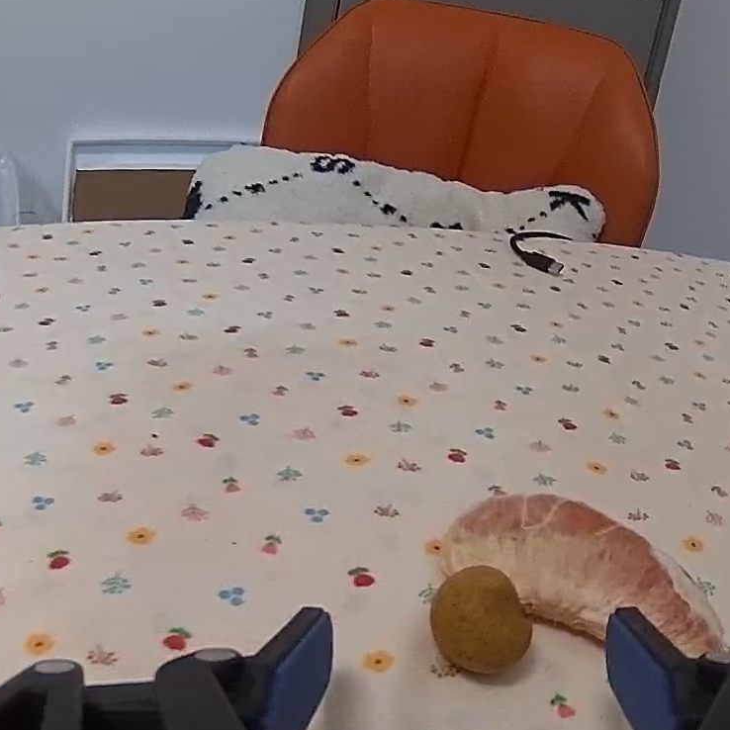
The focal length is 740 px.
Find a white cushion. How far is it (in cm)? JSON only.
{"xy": [383, 193], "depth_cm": 78.7}
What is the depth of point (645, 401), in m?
0.336
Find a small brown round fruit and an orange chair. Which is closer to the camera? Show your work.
Small brown round fruit: pixel (481, 618), depth ~ 17.8 cm
Orange chair: pixel (472, 104), depth ~ 86.4 cm
Comparison: 17.8 < 86.4
Closer to the camera: small brown round fruit
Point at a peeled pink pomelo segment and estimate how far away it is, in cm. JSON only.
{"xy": [576, 568], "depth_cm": 20.4}
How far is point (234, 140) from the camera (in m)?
1.481
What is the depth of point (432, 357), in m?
0.330
